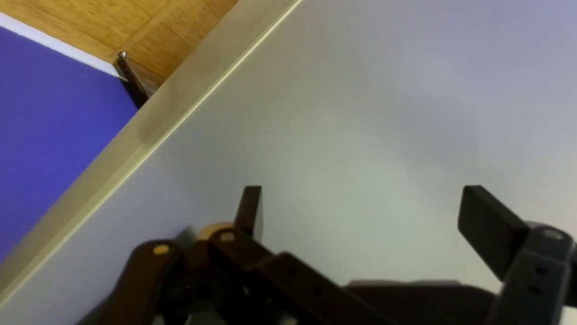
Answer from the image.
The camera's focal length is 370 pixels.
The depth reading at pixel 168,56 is eighty-six inches.
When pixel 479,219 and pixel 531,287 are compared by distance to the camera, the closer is pixel 531,287.
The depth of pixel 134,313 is three inches.
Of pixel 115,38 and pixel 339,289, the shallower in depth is pixel 339,289.
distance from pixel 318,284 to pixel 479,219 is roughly three inches
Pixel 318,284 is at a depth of three inches.
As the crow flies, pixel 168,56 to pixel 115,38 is fourteen inches.
